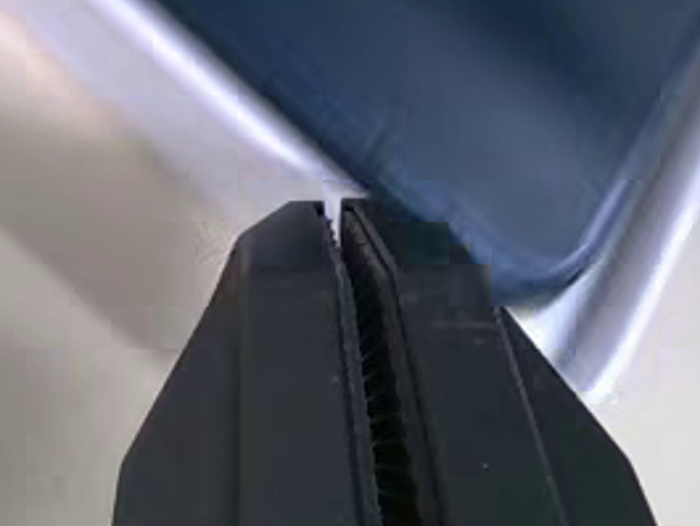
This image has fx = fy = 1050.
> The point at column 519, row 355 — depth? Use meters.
0.074
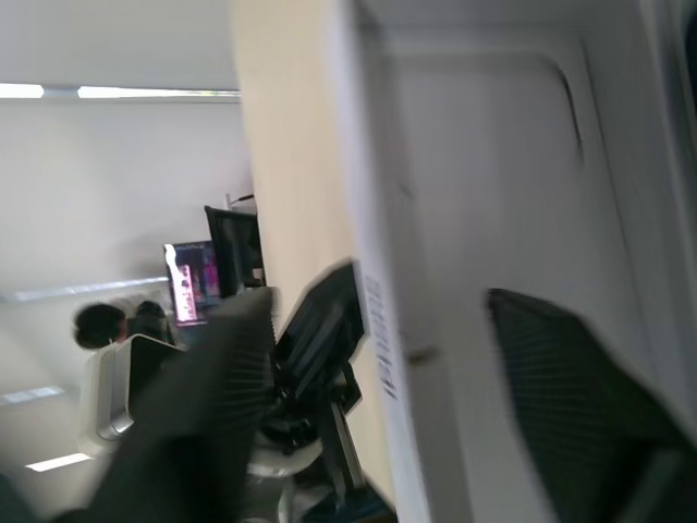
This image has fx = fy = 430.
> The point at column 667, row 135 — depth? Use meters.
0.109
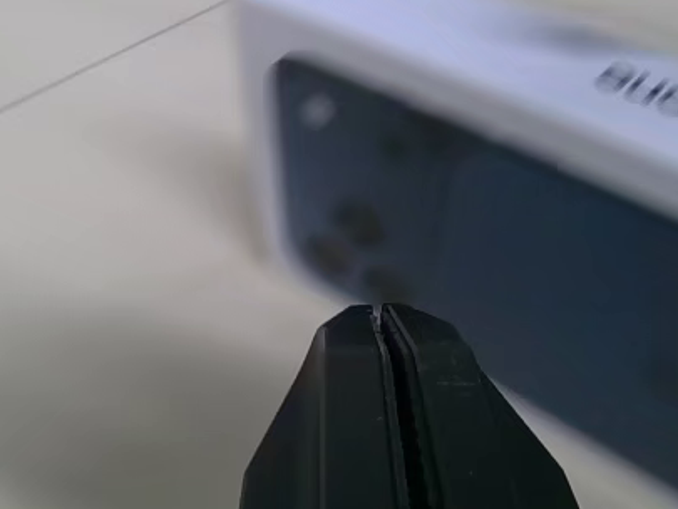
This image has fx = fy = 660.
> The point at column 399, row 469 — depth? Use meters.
0.062
